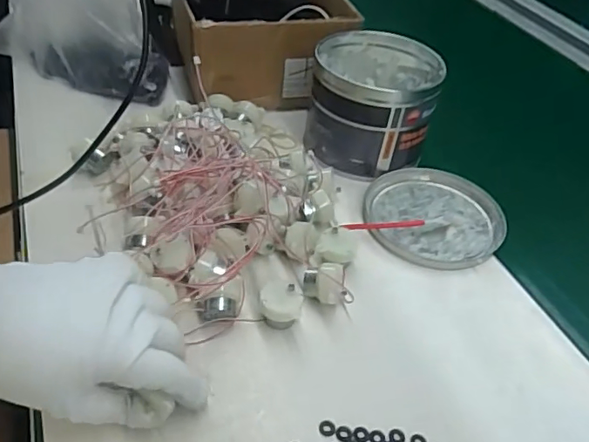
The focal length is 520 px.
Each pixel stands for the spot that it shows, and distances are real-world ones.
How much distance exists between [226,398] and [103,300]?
0.112 meters

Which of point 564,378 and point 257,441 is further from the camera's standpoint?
point 564,378

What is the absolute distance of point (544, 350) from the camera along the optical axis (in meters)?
0.398

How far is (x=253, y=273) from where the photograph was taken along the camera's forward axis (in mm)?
436

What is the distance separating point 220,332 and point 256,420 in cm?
7.3

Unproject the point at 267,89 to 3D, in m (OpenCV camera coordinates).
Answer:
(-0.031, -0.147, 0.597)

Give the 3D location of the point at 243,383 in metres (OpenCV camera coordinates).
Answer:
(-0.035, 0.112, 0.356)

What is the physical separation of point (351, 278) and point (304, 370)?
0.102 m

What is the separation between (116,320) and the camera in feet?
0.943

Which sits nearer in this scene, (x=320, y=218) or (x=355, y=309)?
(x=355, y=309)

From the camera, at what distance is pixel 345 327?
0.402m

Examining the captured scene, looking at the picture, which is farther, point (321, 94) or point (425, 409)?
point (321, 94)

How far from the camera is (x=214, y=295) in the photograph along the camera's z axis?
0.373m

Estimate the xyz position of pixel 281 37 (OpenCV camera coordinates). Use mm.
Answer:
(-14, -193, 562)

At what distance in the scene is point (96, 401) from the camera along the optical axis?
29.1 cm

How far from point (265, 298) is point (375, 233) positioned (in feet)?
0.450

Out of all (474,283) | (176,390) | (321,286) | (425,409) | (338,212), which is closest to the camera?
(176,390)

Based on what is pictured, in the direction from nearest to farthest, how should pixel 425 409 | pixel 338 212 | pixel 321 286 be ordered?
pixel 425 409
pixel 321 286
pixel 338 212

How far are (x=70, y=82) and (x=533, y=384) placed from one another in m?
0.570

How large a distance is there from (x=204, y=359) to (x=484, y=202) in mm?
315

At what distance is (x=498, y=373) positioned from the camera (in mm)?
384

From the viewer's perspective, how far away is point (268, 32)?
0.555 meters

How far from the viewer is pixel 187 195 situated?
436 mm
